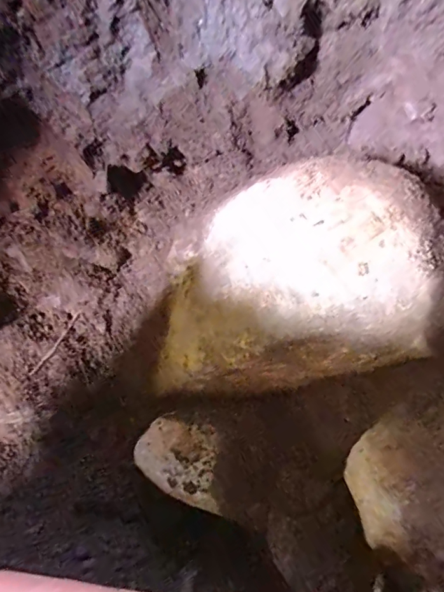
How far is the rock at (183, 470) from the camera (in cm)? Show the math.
Endpoints: (196, 412), (196, 508)
True size ≈ 10.7 cm
Apparent size = 508 − 412 = 96 px
Focal length ≈ 430 px
Distance from the camera = focal length × true size / apparent size = 430 × 10.7 / 96 = 47.9 cm
